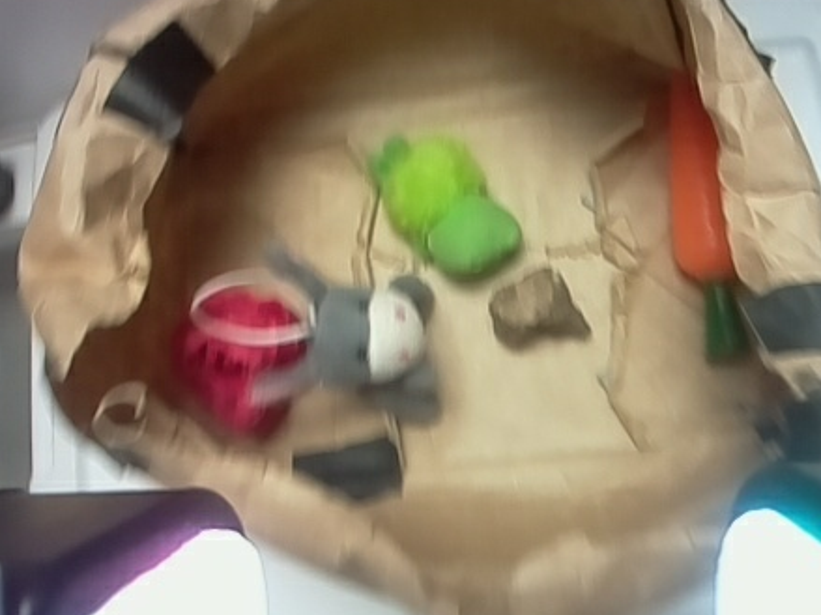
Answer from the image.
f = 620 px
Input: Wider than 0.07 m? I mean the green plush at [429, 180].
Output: no
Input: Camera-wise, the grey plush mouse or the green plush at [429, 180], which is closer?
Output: the grey plush mouse
